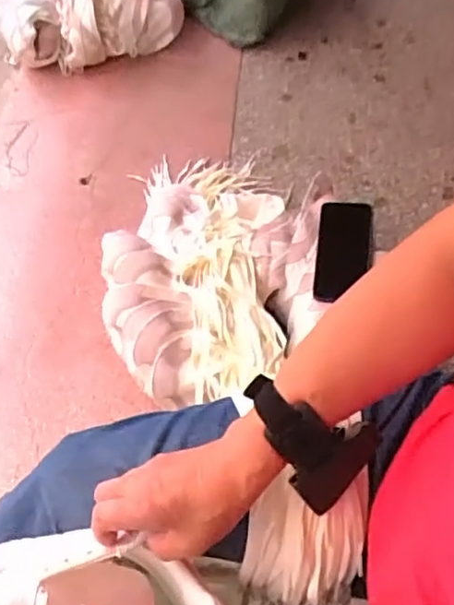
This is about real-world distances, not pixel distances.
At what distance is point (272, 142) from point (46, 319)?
1.964 ft

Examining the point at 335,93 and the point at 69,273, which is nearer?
the point at 69,273

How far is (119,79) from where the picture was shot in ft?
4.42

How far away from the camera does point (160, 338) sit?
2.613ft

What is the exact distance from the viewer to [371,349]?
361 mm

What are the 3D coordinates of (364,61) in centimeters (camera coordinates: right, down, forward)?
(31.1, -54.9, 137.1)

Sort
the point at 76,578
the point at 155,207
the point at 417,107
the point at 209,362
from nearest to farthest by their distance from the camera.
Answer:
the point at 76,578 < the point at 209,362 < the point at 155,207 < the point at 417,107

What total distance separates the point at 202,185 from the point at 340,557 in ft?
2.76

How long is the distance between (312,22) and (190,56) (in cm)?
28.9

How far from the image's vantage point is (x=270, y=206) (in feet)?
3.29

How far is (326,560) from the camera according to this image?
43.9 centimetres

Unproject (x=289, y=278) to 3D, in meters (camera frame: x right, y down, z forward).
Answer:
(0.096, -0.038, 0.927)

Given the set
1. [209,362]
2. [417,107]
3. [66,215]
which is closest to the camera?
[209,362]

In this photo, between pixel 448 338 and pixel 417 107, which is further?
pixel 417 107

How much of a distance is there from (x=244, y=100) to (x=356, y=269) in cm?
51.1

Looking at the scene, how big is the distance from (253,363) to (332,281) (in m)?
0.27

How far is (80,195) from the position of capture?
3.787 ft

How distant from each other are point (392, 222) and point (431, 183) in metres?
0.12

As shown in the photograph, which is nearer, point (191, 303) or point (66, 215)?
point (191, 303)

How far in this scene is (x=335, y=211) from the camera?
37.26 inches

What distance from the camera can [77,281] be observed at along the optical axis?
104.2cm

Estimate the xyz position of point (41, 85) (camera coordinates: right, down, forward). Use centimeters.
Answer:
(-42.5, -49.9, 132.0)

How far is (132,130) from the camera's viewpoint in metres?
1.23
